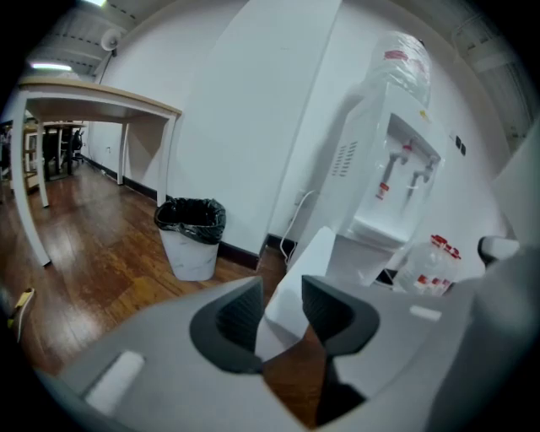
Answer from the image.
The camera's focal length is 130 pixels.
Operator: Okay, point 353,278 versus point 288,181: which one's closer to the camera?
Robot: Point 353,278
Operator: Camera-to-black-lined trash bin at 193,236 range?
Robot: 12.2 inches
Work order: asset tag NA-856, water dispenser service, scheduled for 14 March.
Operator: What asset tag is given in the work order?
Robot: The asset tag is NA-856.
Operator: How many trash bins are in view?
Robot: There is one trash bin in view.
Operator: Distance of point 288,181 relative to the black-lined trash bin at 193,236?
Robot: 20.4 inches
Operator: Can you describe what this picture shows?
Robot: A gripper's fingers are in the foreground of a white-walled room with a wooden floor, a water dispenser, a lined trash bin and a desk.
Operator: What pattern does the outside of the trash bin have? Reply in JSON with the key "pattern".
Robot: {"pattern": "marbled"}
